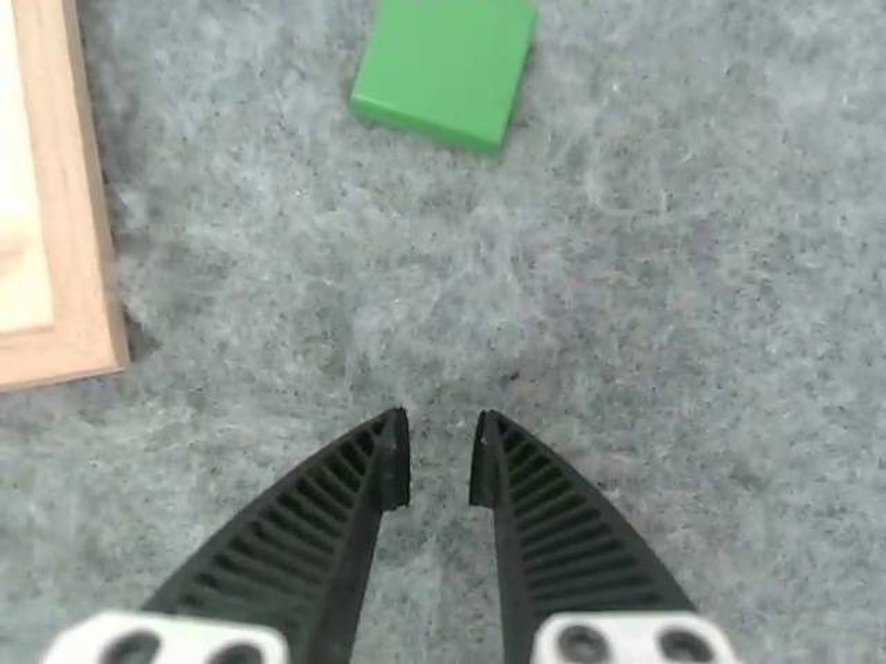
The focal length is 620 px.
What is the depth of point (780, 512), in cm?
15.7
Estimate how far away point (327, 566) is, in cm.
8.7
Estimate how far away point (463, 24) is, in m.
0.143
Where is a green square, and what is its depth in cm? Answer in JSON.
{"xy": [446, 67], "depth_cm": 14.3}
